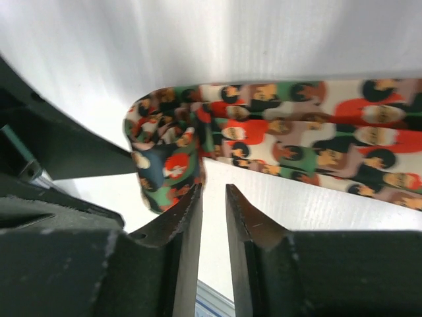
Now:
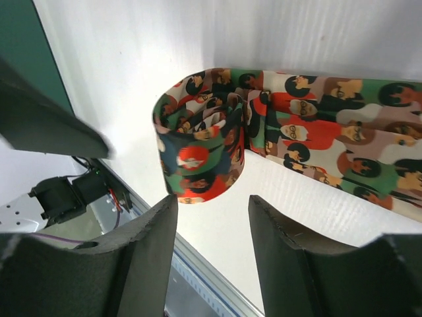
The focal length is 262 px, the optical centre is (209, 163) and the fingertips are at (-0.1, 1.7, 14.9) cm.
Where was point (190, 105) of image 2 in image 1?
[146, 127]
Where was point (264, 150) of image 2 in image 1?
[213, 154]
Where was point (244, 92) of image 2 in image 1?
[188, 106]
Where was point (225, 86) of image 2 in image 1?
[171, 104]
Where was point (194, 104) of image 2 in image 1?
[149, 125]
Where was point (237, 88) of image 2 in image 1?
[181, 103]
